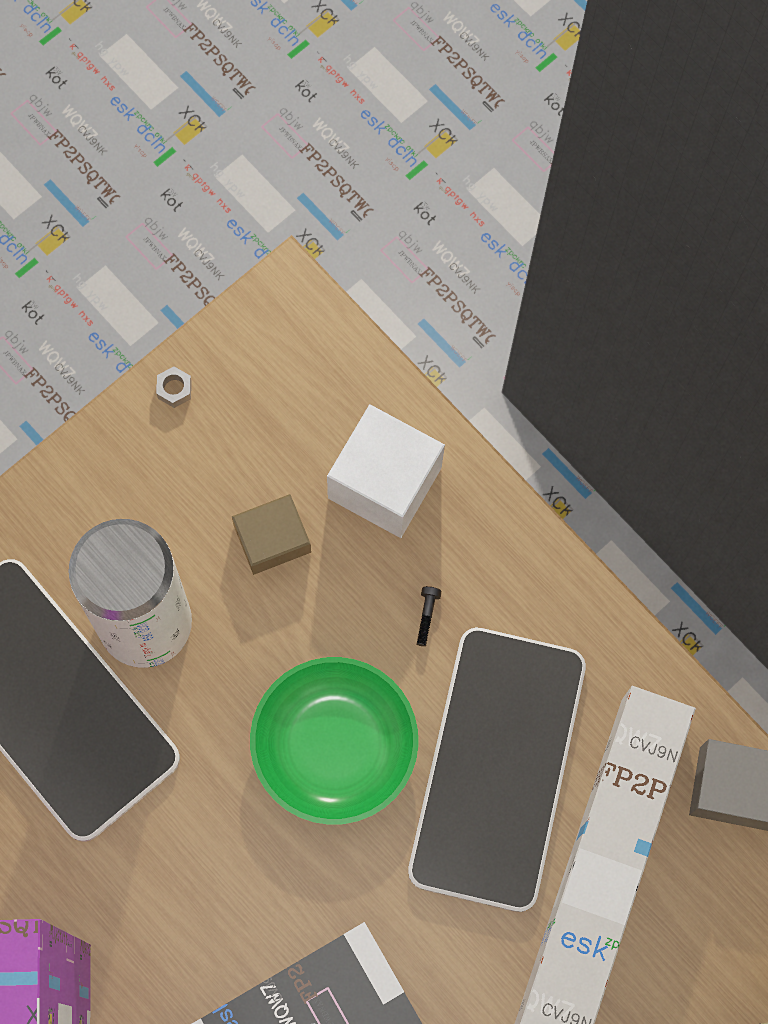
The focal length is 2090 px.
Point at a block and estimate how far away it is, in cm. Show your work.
Pixel: (271, 534)
Opposite edges: (242, 545), (301, 522)
Apparent size = sqrt((301 - 242)**2 + (545 - 522)**2) = 63 px
Real size ~ 3.5 cm
Distance from the camera = focal length * real size / apparent size = 2090 * 3.5 / 63 = 116.1 cm
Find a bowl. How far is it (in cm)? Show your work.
Pixel: (334, 740)
Opposite edges: (250, 741), (417, 741)
Apparent size = 417 - 250 = 167 px
Real size ~ 9.2 cm
Distance from the camera = focal length * real size / apparent size = 2090 * 9.2 / 167 = 115.1 cm
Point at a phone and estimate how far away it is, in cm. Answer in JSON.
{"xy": [71, 715], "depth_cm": 116.1}
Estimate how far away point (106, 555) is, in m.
1.056
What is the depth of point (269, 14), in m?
2.219
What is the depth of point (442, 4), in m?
2.225
